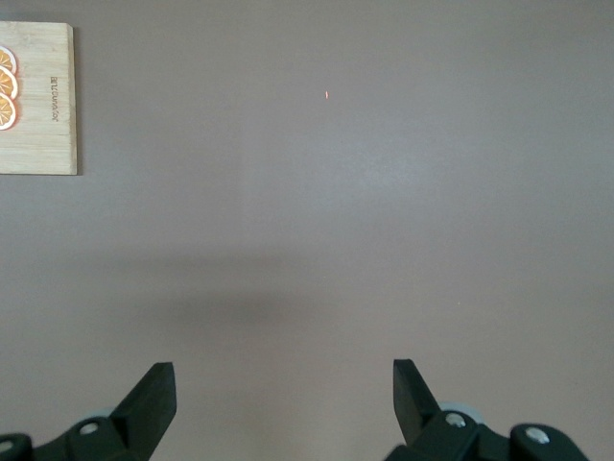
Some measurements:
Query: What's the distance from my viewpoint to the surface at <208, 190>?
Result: I'd say 618 mm.
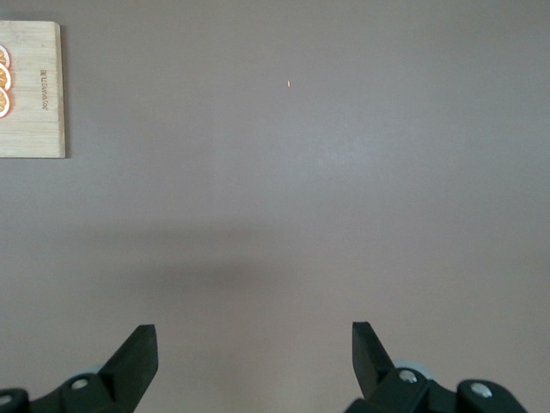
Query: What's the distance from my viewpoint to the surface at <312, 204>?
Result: I'd say 620 mm.
